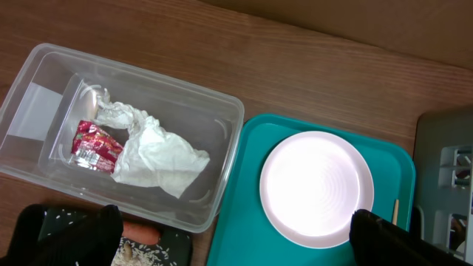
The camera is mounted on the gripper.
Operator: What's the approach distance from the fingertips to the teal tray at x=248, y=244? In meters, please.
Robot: 0.202 m
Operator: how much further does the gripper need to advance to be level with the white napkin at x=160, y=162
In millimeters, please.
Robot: 247 mm
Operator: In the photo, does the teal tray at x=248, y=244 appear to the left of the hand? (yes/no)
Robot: No
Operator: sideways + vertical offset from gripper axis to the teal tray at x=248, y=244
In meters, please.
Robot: 0.019 m to the right and 0.264 m down
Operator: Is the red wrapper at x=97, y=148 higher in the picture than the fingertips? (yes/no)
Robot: Yes
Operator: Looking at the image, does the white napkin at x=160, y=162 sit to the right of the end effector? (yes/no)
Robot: No
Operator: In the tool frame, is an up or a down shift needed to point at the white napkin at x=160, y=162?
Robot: Down
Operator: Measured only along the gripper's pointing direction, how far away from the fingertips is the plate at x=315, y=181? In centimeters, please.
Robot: 25.9 cm
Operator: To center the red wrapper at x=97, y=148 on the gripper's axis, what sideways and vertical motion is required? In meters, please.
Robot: 0.222 m to the left and 0.117 m down
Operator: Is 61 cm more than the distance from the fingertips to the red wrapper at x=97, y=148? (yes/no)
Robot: Yes
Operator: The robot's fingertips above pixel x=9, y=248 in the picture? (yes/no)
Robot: Yes
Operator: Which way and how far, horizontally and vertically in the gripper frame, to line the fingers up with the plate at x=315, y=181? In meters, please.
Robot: 0.133 m to the right and 0.180 m down
